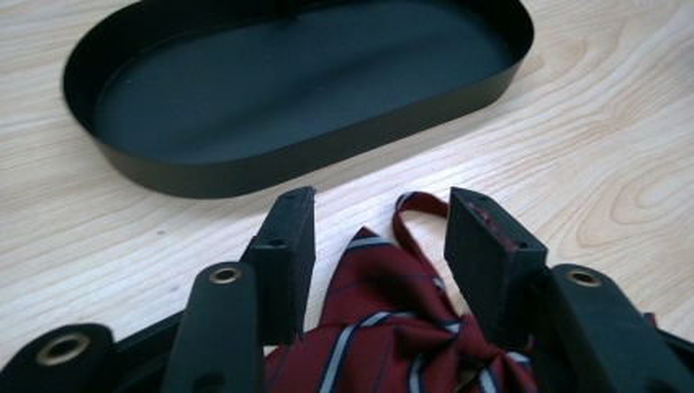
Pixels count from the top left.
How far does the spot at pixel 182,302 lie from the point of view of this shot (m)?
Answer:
Its depth is about 0.157 metres.
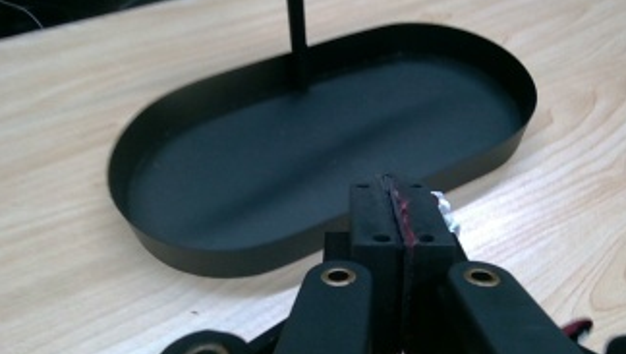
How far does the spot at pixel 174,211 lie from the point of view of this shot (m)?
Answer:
Its depth is about 0.270 metres.
